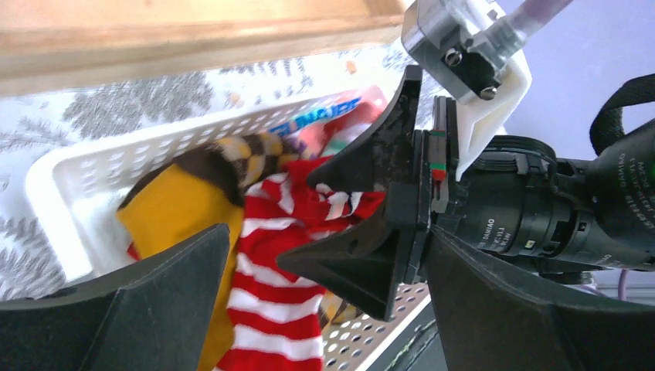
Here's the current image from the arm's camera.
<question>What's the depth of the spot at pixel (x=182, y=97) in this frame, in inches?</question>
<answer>11.8in.</answer>
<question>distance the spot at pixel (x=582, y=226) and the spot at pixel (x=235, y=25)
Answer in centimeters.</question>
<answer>29.4cm.</answer>
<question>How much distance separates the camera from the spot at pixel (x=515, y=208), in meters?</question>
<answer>0.161m.</answer>
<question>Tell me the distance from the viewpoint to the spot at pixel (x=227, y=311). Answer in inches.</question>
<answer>9.2in.</answer>
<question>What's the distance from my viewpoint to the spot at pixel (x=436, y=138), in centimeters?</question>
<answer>15.5cm.</answer>
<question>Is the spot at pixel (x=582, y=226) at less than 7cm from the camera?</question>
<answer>No.</answer>
